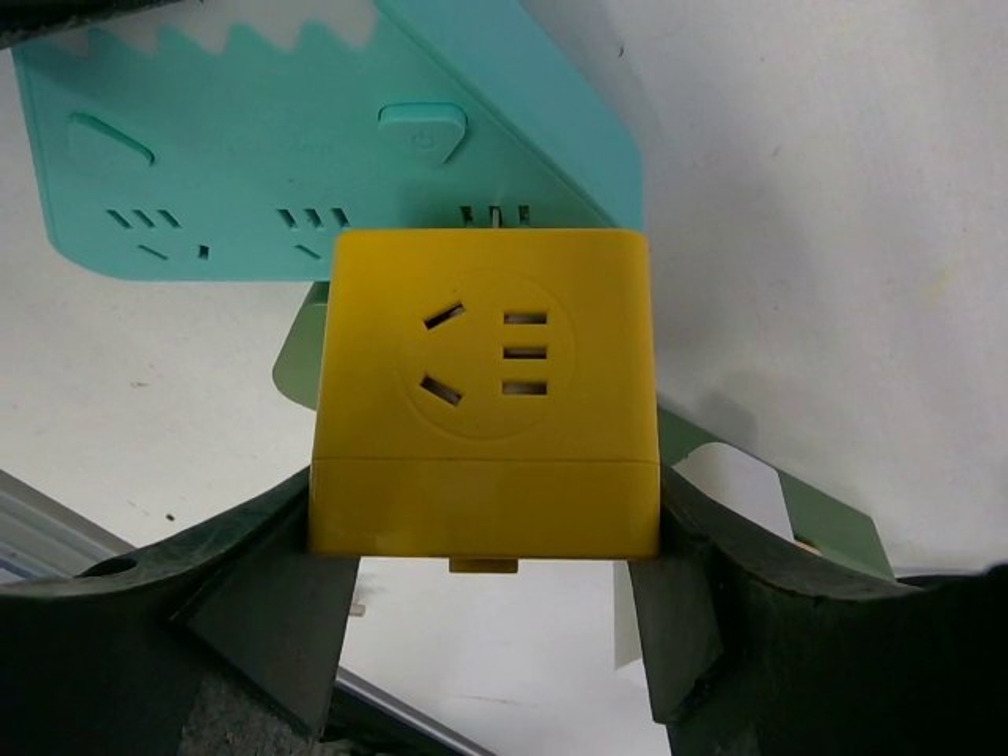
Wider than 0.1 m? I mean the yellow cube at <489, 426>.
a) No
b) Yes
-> a
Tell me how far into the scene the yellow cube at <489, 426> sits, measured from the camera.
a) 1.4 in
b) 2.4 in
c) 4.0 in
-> c
